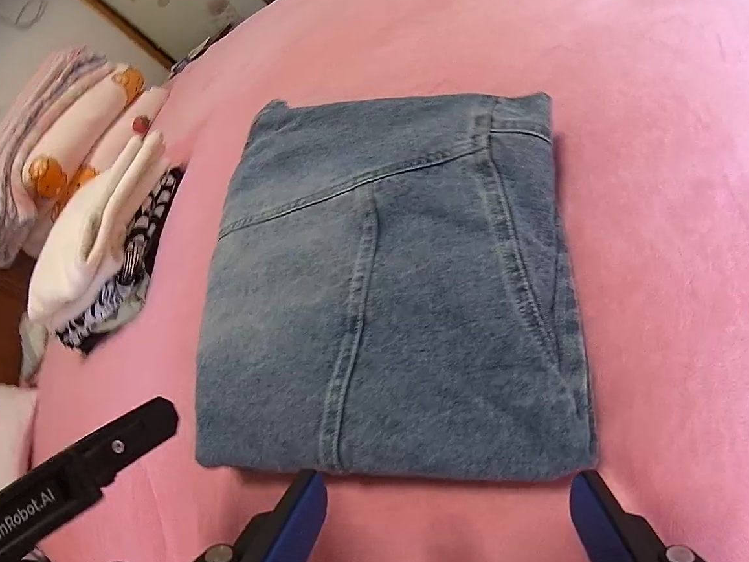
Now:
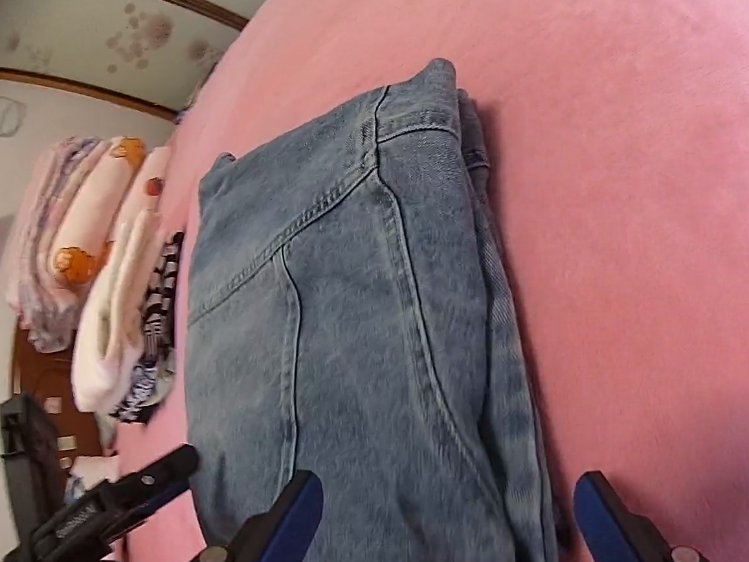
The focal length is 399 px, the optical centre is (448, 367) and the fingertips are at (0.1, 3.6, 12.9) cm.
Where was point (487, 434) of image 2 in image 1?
[554, 329]
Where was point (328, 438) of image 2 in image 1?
[397, 333]
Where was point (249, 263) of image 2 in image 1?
[321, 190]
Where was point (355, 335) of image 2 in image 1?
[447, 255]
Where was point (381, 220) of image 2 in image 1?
[482, 183]
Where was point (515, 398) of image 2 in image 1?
[570, 312]
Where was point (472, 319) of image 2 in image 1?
[549, 257]
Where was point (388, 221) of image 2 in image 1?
[489, 185]
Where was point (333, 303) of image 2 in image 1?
[420, 233]
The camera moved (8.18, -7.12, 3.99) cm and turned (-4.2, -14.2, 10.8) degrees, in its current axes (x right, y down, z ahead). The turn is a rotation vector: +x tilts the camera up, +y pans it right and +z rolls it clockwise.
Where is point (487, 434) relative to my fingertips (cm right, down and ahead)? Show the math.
In image 1: (554, 329)
Lens distortion: small
Without the rotation = (554, 329) rotated by (4.2, 14.2, -10.8) degrees = (658, 262)
Disparity in y = 262 − 434 = -172 px
Pixels from centre = 262 − 367 = -105 px
Depth = (focal length × move down − pixels from centre × move ahead) / disparity = (399 × (-7.12) − (-105) × 3.99) / (-172) = (-2840.88 − (-418.95)) / (-172) = -2421.93 / (-172) = 14.1 cm
Right of the camera = (x − centre x) × depth / focal length = (487 − 448) × 14.1 / 399 = 1.4 cm
Down from the camera = (y − centre y) × depth / focal length = (434 − 367) × 14.1 / 399 = 2.4 cm
Offset = (right, down, depth) − fingertips = (1.4, 2.4, 14.1) − (0.1, 3.6, 12.9) = (1.3, -1.2, 1.2) cm
Would the fingertips close on that exact spot? maybe
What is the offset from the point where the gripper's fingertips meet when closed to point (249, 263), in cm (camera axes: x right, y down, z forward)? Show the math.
In image 1: (321, 190)
Lens distortion: noticeable, but triangulation still works here
Without the rotation = (321, 190) rotated by (4.2, 14.2, -10.8) degrees = (389, 183)
Disparity in x = 389 − 249 = 140 px
Pixels from centre = 389 − 448 = -59 px
Depth = (focal length × move right − pixels from centre × move ahead) / disparity = (399 × 8.18 − (-59) × 3.99) / 140 = (3263.82 − (-235.41)) / 140 = 3499.23 / 140 = 25.0 cm
Right of the camera ≈ -14.1 cm
Down from the camera ≈ -7.4 cm
Offset = (right, down, depth) − fingertips = (-14.1, -7.4, 25.0) − (0.1, 3.6, 12.9) = (-14.2, -11.0, 12.1) cm
Would the fingertips close on that exact spot? no
